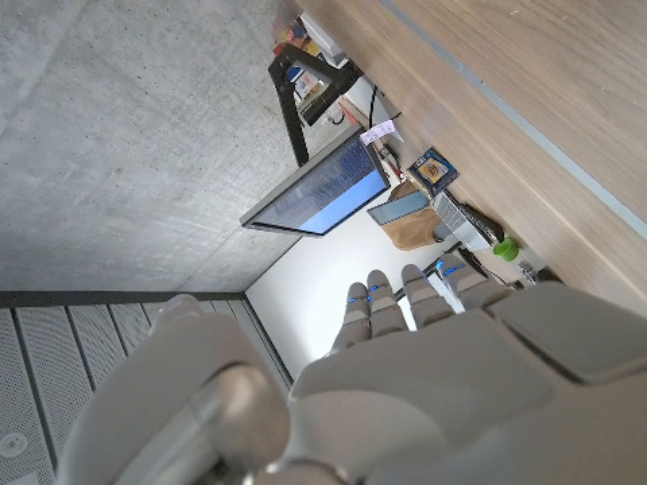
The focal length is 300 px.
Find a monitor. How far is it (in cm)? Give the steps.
Position in the image: (336, 183)
Edges: (277, 231), (376, 152)
Apparent span = √((376 - 277)² + (231 - 152)²) = 127 px
Real span ≈ 36.5 cm
Distance = focal length · real span / apparent span = 300 · 36.5 / 127 = 86.2 cm
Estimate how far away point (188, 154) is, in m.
1.341
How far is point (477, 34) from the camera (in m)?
0.278
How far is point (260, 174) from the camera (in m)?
1.729
